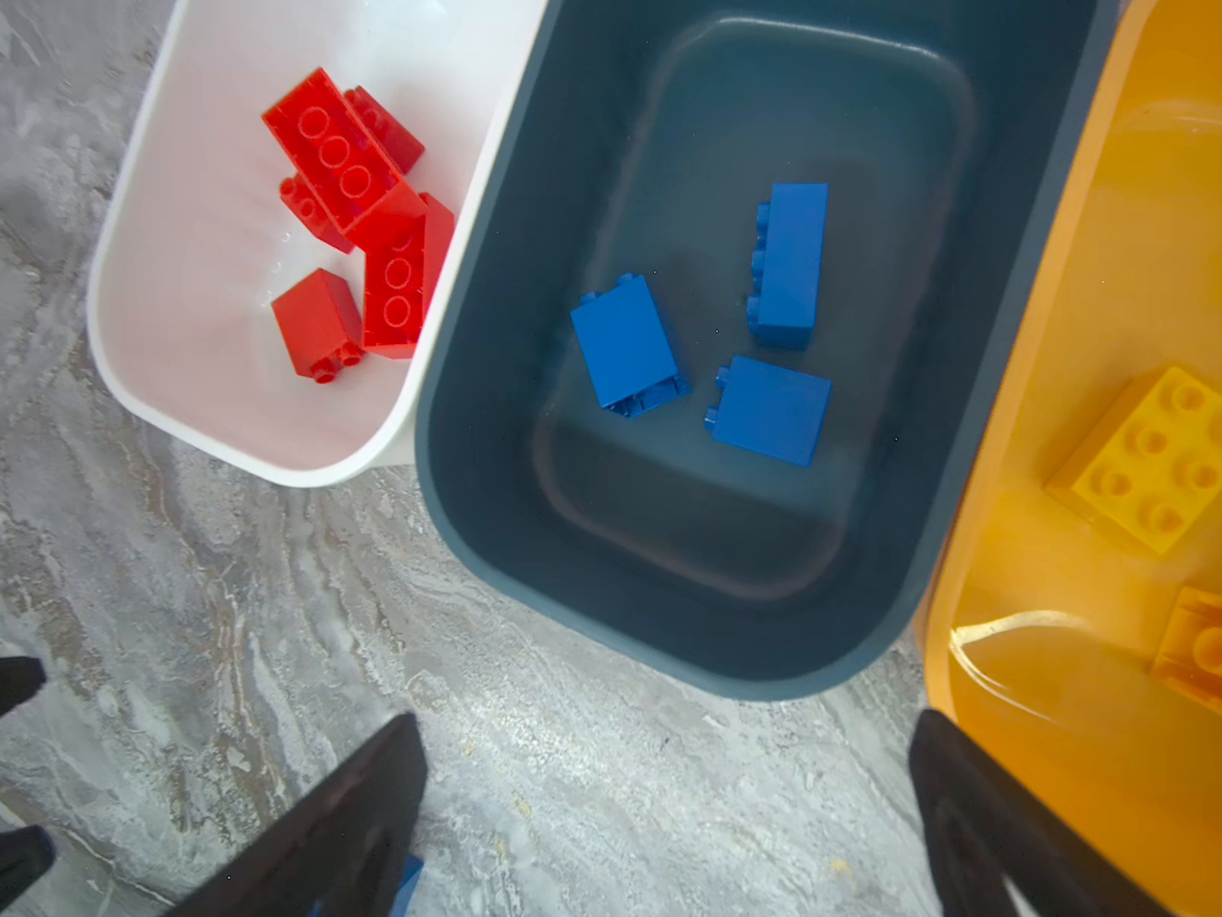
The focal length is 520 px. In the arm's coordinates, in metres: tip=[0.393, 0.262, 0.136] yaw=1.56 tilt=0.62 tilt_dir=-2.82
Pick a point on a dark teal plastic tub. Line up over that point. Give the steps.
Dark teal plastic tub: pixel (717, 555)
Spot straight below the gripper: (702, 653)
Offset right in the image ~ -0.001 m
Offset up in the image ~ 0.021 m
Image right, in the arm's axes = (cos(yaw), sin(yaw)) = (cos(1.56), sin(1.56)) = (0.011, 1.000)
Image up, in the arm's axes = (-sin(yaw), cos(yaw)) = (-1.000, 0.011)
Move = offset right * image right + offset up * image up = -0.001 * (0.011, 1.000) + 0.021 * (-1.000, 0.011) = (-0.021, -0.001) m
New position = tip + move = (0.393, 0.262) + (-0.021, -0.001) = (0.372, 0.261) m
Distance to move = sqrt((-0.021)**2 + (-0.001)**2) = 0.021 m
Already lined up (within 0.02 m)? 0.021 >= 0.02, so no
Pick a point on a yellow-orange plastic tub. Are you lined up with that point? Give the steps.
Yellow-orange plastic tub: pixel (1038, 319)
Spot straight below the gripper: (702, 653)
Offset right in the image ~ 0.090 m
Offset up in the image ~ 0.085 m
Image right, in the arm's axes = (cos(yaw), sin(yaw)) = (cos(1.56), sin(1.56)) = (0.011, 1.000)
Image up, in the arm's axes = (-sin(yaw), cos(yaw)) = (-1.000, 0.011)
Move = offset right * image right + offset up * image up = 0.090 * (0.011, 1.000) + 0.085 * (-1.000, 0.011) = (-0.084, 0.091) m
New position = tip + move = (0.393, 0.262) + (-0.084, 0.091) = (0.309, 0.353) m
Distance to move = sqrt((-0.084)**2 + 0.091**2) = 0.124 m
Lined up (within 0.02 m)? 0.124 >= 0.02, so no
